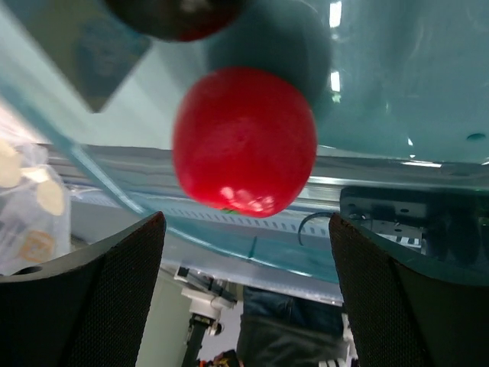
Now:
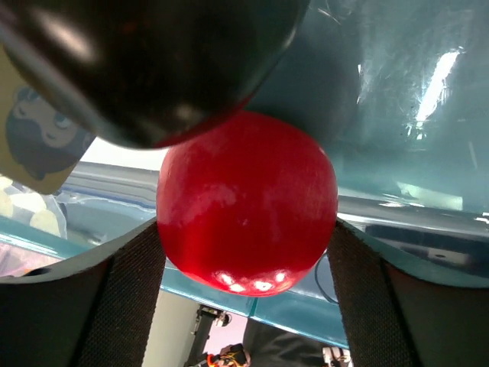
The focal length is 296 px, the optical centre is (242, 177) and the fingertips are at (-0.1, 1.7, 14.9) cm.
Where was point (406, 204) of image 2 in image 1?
[380, 158]
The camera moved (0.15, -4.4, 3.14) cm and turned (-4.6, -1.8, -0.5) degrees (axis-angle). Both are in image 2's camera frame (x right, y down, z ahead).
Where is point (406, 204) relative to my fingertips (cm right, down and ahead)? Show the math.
Match in image 1: (380, 158)
Lens distortion: small
Without the rotation = (380, 158) rotated by (4.6, 1.8, 0.5) degrees = (393, 135)
Shift in y = 135 − 204 = -69 px
Pixels from centre = 135 − 177 = -42 px
Depth = (focal length × move down − pixels from centre × move ahead) ÷ shift = (296 × (-4.4) − (-42) × 3.14) ÷ (-69) = (-1302.4 − (-131.88)) ÷ (-69) = -1170.52 ÷ (-69) = 17.0 cm
Right of the camera ≈ 9.6 cm
Down from the camera ≈ 1.6 cm
Offset = (right, down, depth) − fingertips = (9.6, 1.6, 17.0) − (-0.1, 1.7, 14.9) = (9.7, -0.1, 2.1) cm
Between the fingers? no
